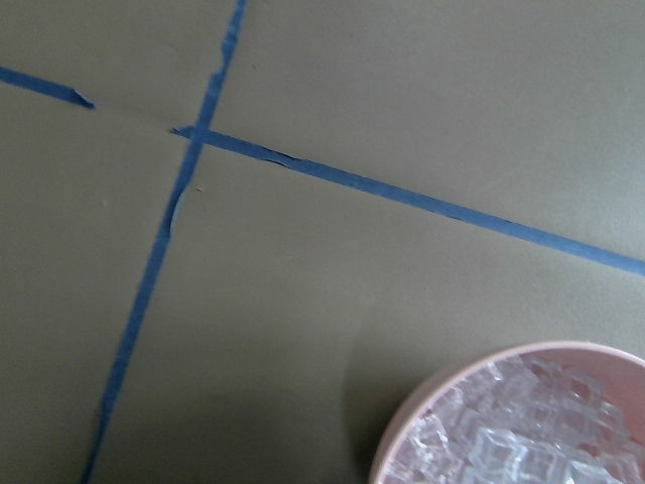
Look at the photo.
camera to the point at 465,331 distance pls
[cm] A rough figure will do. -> 33 cm
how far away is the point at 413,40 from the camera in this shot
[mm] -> 340 mm
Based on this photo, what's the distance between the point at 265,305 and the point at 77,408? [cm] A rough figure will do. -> 14 cm
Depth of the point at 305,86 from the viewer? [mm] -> 334 mm
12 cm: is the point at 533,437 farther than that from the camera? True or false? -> true
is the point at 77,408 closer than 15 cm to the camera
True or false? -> false
